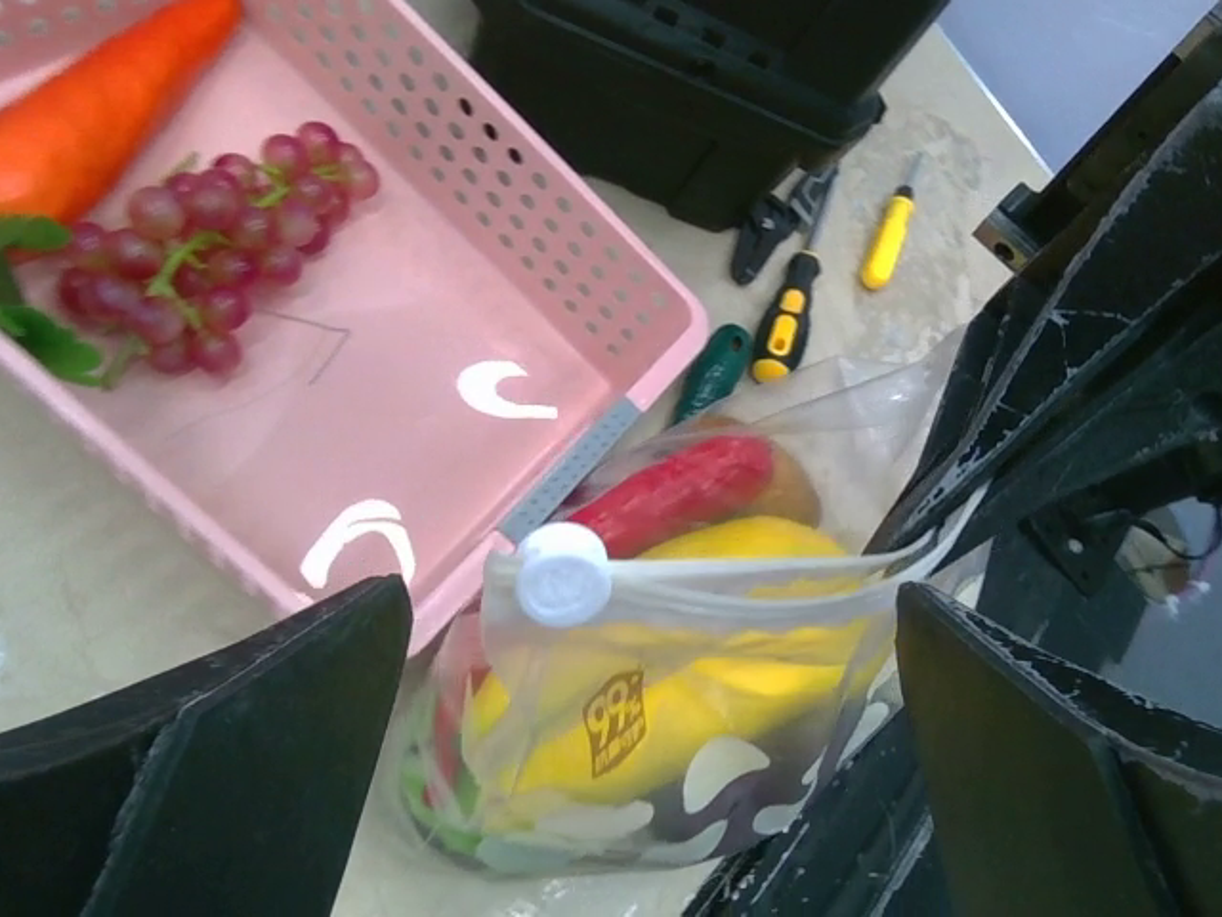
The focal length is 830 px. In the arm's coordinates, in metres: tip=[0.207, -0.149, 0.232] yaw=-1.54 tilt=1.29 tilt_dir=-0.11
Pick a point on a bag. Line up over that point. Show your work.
Bag: at (653, 696)
Spot straight below the gripper: (423, 725)
Error right in the image ≈ 0.031 m
Error up in the image ≈ -0.006 m, ignoring height (the point only appears above the landing spot because of the viewpoint)
Image right, in the arm's axes = (cos(yaw), sin(yaw)) = (cos(-1.54), sin(-1.54)) = (0.031, -1.000)
Image up, in the arm's axes = (-sin(yaw), cos(yaw)) = (1.000, 0.031)
Move = error right × image right + error up × image up = 0.031 × (0.031, -1.000) + (-0.006) × (1.000, 0.031) = (-0.005, -0.031) m
Goal = tip + move = (0.207, -0.149) + (-0.005, -0.031) = (0.202, -0.180) m
Distance to move = √((-0.005)² + (-0.031)²) = 0.031 m
Lined up already (within 0.02 m)? 0.031 ≥ 0.02, so no
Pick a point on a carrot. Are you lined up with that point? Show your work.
Carrot: at (35, 163)
Spot straight below the gripper: (423, 725)
Error right in the image ≈ -0.169 m
Error up in the image ≈ 0.180 m
Image right, in the arm's axes = (cos(yaw), sin(yaw)) = (cos(-1.54), sin(-1.54)) = (0.031, -1.000)
Image up, in the arm's axes = (-sin(yaw), cos(yaw)) = (1.000, 0.031)
Move = error right × image right + error up × image up = -0.169 × (0.031, -1.000) + 0.180 × (1.000, 0.031) = (0.175, 0.175) m
Goal = tip + move = (0.207, -0.149) + (0.175, 0.175) = (0.382, 0.026) m
Distance to move = √(0.175² + 0.175²) = 0.247 m
Lined up (within 0.02 m)? 0.247 ≥ 0.02, so no
